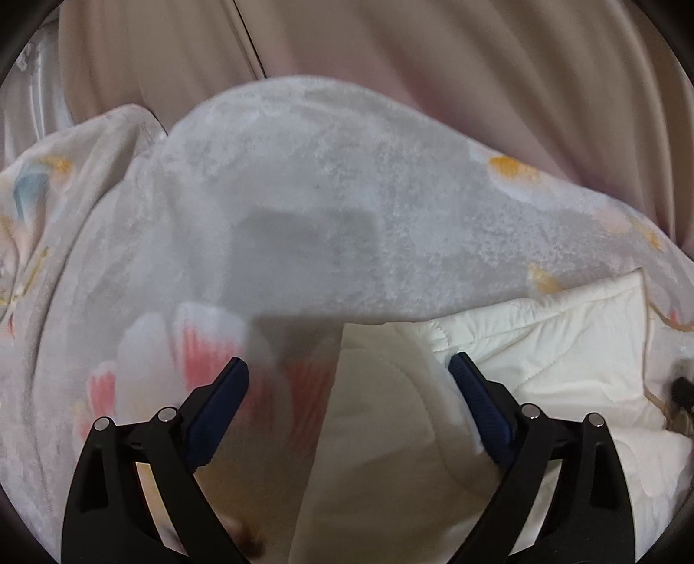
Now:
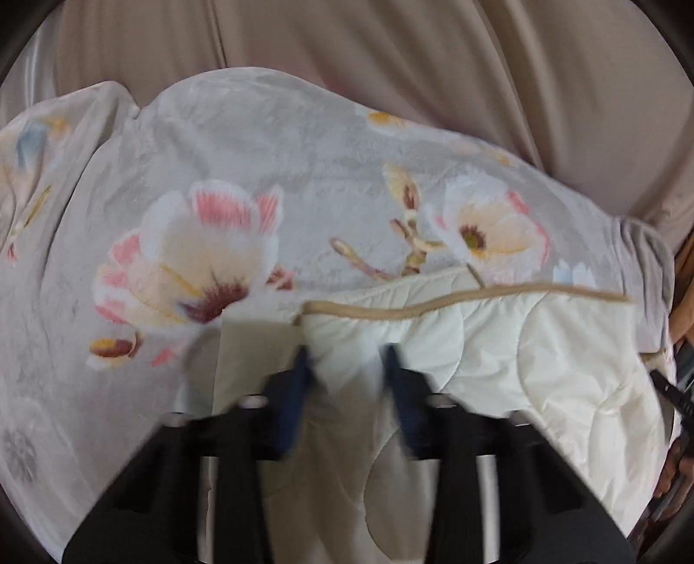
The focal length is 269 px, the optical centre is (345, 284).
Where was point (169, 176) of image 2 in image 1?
[155, 277]
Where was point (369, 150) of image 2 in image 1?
[502, 235]
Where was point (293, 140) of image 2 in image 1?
[369, 212]
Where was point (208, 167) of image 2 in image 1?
[210, 270]
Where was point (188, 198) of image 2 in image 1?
[172, 334]
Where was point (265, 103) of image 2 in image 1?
[318, 136]
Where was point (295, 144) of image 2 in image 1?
[373, 222]
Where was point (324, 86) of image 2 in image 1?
[414, 108]
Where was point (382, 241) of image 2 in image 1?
hidden
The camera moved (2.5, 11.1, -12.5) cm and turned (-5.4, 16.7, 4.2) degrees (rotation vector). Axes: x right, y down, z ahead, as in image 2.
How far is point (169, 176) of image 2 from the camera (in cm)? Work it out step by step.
In image 1: (155, 277)
Lens distortion: too large to triangulate
Estimated depth ≈ 23.0 cm
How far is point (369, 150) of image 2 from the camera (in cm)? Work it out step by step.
In image 1: (502, 235)
Lens distortion: too large to triangulate
Estimated depth ≈ 30.5 cm
